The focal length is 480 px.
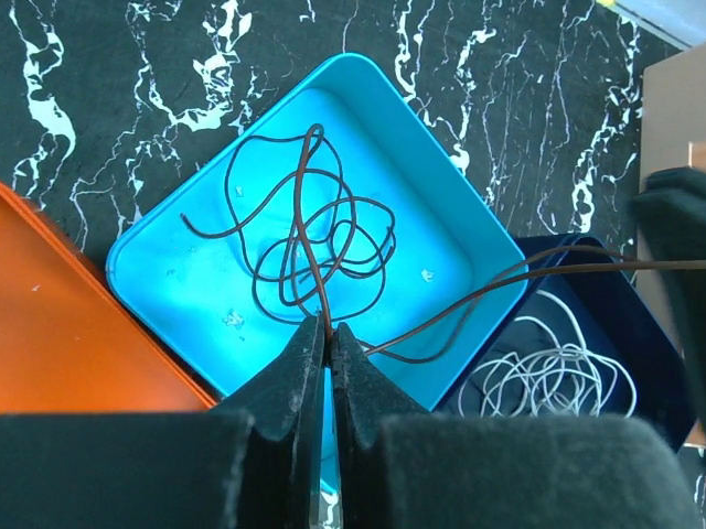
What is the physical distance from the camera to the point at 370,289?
1.057 feet

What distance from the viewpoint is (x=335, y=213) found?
0.310 metres

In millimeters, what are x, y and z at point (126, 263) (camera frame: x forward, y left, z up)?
(262, 127, 0)

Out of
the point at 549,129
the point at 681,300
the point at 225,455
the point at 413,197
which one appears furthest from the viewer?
the point at 549,129

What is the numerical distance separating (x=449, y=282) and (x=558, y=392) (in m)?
0.128

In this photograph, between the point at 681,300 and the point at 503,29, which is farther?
the point at 503,29

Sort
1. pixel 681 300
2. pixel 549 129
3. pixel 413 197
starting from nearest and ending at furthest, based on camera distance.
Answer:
pixel 681 300, pixel 413 197, pixel 549 129

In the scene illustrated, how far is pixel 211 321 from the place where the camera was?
11.02 inches

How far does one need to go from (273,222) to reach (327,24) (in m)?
0.139

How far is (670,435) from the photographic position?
1.212ft

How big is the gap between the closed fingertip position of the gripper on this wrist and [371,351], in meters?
0.174

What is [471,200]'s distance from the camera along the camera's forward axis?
29.3cm

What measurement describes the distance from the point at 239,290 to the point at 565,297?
0.852ft

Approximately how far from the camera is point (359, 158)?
1.051 feet

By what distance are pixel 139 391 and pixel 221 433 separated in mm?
264

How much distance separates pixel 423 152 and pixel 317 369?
0.717ft

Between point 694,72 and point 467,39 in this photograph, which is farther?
point 694,72

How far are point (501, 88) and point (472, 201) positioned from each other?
5.24 inches

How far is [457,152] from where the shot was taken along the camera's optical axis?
356 mm

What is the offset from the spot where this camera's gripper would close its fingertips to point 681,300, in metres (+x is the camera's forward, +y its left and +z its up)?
(-0.018, -0.097, 0.009)

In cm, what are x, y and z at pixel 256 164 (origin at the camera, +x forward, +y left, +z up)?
(29.3, 6.0, 6.1)

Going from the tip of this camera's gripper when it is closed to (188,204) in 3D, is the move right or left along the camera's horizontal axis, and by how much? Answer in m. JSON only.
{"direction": "left", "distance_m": 0.088}

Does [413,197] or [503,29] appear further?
[503,29]

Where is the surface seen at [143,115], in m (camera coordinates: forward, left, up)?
(0.270, 0.121, 0.086)

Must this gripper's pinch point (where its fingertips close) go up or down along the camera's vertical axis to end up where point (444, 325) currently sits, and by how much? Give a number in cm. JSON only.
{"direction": "down", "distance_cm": 2.4}

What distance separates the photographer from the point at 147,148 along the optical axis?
0.888 ft

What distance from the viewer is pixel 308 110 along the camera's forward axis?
1.005 ft
